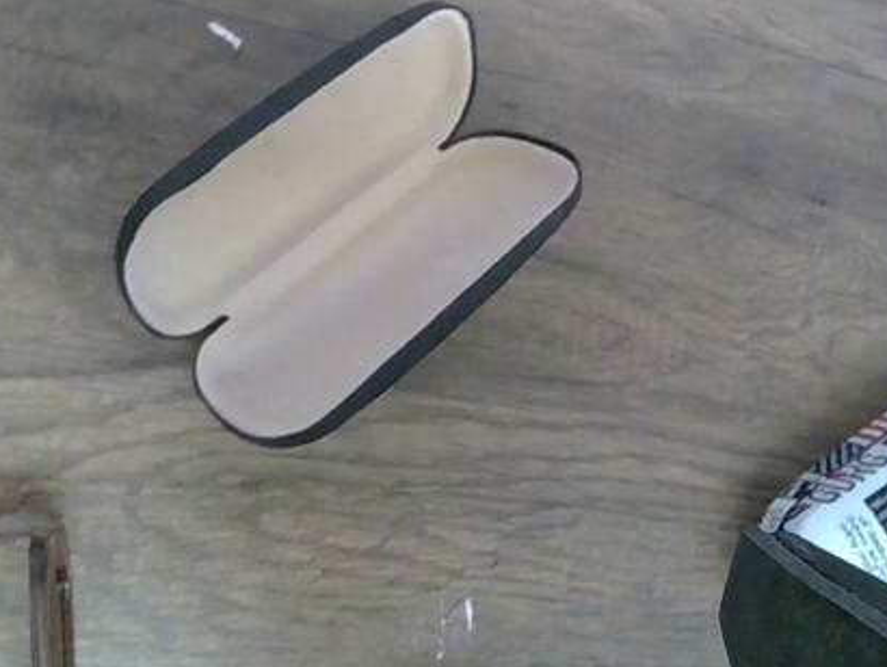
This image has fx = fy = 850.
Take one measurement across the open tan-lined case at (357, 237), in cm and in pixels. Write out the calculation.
True span ≈ 9.5 cm
Endpoints: (256, 105), (438, 342)
Apparent span = sqrt((438 - 256)^2 + (342 - 105)^2) = 299 px
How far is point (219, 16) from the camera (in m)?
0.324
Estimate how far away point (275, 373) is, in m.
0.274
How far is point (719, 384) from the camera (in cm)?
36.5
